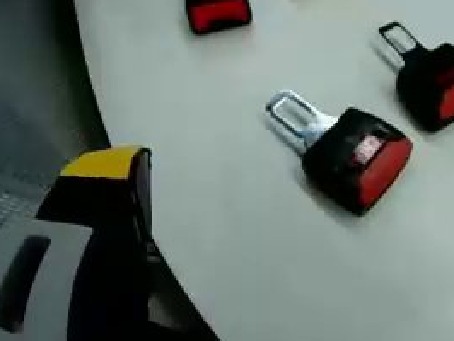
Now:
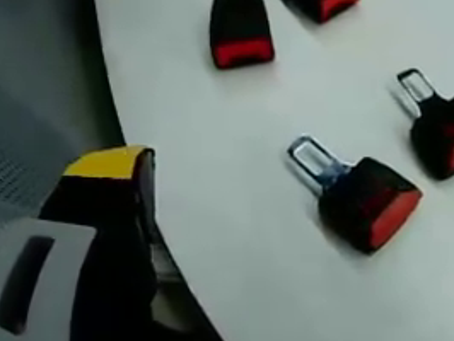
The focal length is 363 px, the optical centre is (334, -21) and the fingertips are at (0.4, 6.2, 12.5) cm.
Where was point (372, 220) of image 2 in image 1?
[361, 176]
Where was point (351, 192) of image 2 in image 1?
[337, 148]
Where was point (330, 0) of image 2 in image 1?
out of view
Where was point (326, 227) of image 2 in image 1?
[311, 187]
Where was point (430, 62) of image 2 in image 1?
[412, 17]
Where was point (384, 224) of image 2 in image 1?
[374, 179]
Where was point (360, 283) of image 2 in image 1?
[351, 245]
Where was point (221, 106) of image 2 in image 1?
[197, 70]
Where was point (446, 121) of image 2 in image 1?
[432, 71]
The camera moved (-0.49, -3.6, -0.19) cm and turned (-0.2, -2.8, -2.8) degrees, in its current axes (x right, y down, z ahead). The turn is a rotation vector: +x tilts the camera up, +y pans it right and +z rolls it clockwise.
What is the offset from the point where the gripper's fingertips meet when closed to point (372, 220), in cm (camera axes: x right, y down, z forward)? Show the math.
In image 1: (361, 176)
Lens distortion: too large to triangulate
Depth ≈ 17.4 cm
Right of the camera ≈ 2.2 cm
Down from the camera ≈ 13.9 cm
From the fingertips = (right, down, depth) - fingertips = (2.2, 13.9, 17.4) - (0.4, 6.2, 12.5) = (1.8, 7.7, 4.9) cm
Between the fingers? no
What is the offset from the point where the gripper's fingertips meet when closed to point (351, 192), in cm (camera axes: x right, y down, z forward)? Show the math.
In image 1: (337, 148)
Lens distortion: too large to triangulate
Depth ≈ 18.9 cm
Right of the camera ≈ 1.0 cm
Down from the camera ≈ 12.8 cm
From the fingertips = (right, down, depth) - fingertips = (1.0, 12.8, 18.9) - (0.4, 6.2, 12.5) = (0.6, 6.6, 6.4) cm
Between the fingers? no
